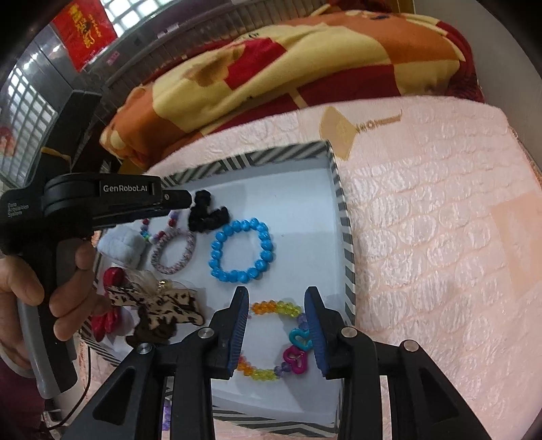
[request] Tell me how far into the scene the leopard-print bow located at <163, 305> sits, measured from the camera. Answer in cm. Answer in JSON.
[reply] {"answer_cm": 14.6}
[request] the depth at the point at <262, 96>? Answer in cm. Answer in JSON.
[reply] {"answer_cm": 21.8}
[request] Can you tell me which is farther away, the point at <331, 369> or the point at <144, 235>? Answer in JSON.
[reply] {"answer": "point at <144, 235>"}
